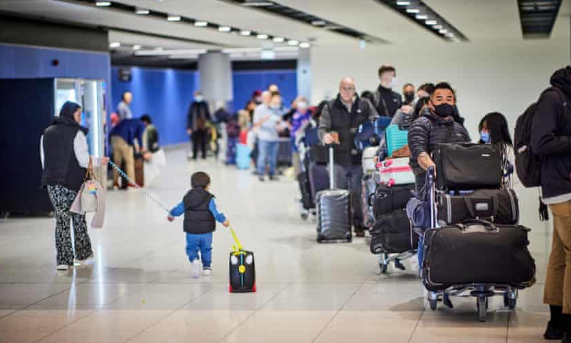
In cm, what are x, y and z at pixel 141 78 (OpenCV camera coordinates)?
(-541, -351, 3629)

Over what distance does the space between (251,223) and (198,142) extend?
17009mm

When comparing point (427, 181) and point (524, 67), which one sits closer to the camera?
point (427, 181)

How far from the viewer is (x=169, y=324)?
23.6ft

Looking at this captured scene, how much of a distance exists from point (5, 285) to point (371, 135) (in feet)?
14.2

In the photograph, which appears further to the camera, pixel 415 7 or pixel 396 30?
pixel 396 30

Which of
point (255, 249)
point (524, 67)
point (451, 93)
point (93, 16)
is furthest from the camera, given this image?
point (524, 67)

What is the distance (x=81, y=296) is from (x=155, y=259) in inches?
81.2

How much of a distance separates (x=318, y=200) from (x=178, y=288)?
3079 millimetres

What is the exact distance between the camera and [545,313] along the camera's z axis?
7172 mm

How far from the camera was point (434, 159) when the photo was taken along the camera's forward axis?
23.3 ft

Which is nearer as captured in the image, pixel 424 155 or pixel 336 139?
pixel 424 155

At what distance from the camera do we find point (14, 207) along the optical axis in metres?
14.9

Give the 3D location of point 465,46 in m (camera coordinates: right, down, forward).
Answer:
(4.96, -3.43, 26.58)

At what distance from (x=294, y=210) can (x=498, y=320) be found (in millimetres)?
8149

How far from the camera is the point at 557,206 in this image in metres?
6.26

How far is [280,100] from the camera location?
824 inches

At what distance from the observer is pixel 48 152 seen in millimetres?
9705

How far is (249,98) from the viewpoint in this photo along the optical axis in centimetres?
4566

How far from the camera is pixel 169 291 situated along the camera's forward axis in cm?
856

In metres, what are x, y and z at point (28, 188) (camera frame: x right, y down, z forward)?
(-3.94, 0.26, 14.78)

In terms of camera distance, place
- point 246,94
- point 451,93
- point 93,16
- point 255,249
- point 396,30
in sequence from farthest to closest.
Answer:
point 246,94 > point 396,30 > point 93,16 > point 255,249 > point 451,93

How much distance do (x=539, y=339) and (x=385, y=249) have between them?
100 inches
